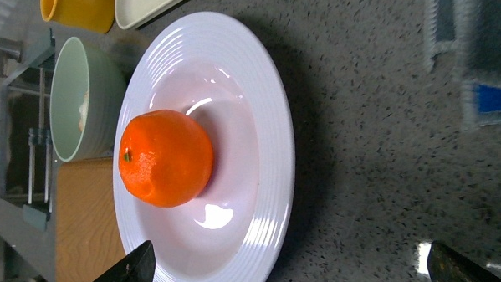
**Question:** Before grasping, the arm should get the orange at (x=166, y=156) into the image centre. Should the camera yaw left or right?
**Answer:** Left.

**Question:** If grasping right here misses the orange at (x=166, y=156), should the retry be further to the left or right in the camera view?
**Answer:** Left.

